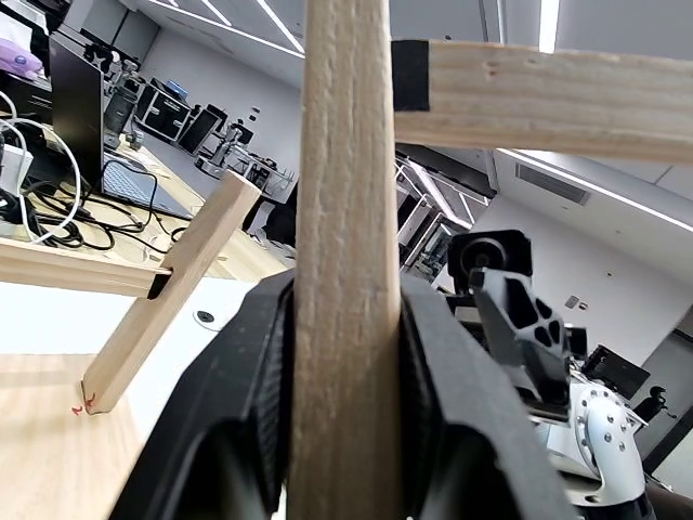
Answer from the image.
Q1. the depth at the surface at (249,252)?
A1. Looks like 954 mm.

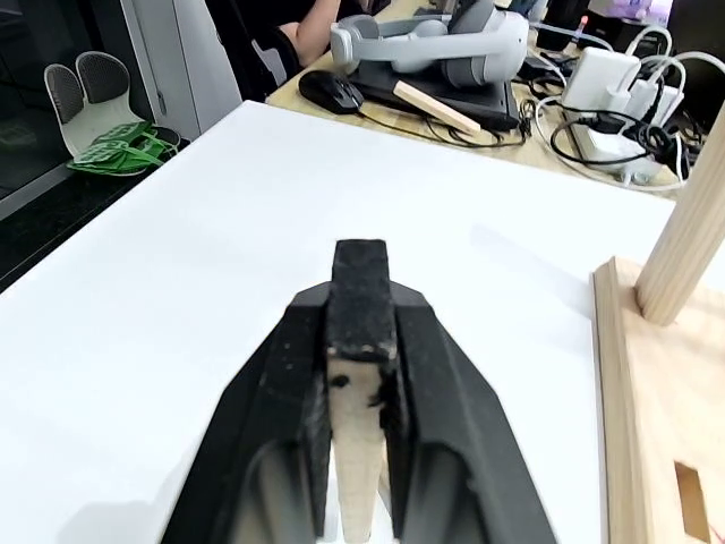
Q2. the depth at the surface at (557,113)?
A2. Looks like 574 mm.

